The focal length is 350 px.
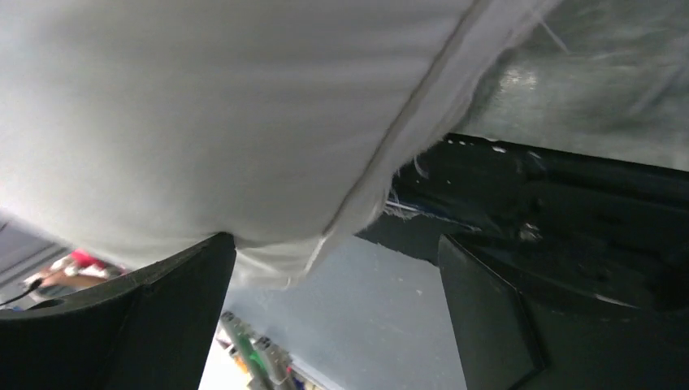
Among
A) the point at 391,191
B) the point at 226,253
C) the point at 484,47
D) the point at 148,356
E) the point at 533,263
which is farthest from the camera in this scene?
the point at 391,191

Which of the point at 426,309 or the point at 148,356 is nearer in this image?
the point at 148,356

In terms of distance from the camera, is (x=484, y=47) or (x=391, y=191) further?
(x=391, y=191)

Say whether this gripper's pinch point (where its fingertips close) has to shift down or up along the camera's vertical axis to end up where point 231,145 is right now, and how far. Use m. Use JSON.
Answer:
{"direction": "up", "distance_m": 0.037}

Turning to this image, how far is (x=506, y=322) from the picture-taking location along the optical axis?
0.08 m

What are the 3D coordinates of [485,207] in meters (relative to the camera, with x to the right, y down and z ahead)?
(0.087, 0.009, 0.229)

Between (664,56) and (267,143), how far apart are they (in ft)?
0.54

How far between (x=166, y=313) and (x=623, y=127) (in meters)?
0.20

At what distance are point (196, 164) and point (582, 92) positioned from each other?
0.18 m

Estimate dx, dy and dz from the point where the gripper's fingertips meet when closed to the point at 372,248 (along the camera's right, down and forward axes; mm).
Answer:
(26, 32, 177)

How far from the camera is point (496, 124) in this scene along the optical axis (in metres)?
0.20

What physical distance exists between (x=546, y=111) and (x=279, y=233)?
146 mm

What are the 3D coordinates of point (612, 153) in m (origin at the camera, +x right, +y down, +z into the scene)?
(0.128, -0.020, 0.171)

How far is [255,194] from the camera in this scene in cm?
14.2

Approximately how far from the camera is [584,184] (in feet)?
0.61

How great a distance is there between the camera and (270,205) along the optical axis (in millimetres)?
145

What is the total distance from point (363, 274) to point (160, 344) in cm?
28.1

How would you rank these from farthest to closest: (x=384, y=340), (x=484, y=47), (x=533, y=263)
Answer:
(x=384, y=340)
(x=533, y=263)
(x=484, y=47)

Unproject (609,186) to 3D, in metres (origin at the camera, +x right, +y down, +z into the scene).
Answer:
(0.133, -0.004, 0.179)

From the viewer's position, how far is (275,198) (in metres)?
0.14

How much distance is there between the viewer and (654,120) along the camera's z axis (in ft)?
0.51

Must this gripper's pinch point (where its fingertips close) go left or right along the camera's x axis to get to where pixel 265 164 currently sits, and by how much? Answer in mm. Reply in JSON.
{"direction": "left", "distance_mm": 28}

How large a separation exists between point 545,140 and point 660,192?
56mm

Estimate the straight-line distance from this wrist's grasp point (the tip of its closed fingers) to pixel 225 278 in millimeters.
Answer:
47

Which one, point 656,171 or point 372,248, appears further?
point 372,248

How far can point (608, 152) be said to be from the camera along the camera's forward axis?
17.2 cm

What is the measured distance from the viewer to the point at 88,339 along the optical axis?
6.5cm
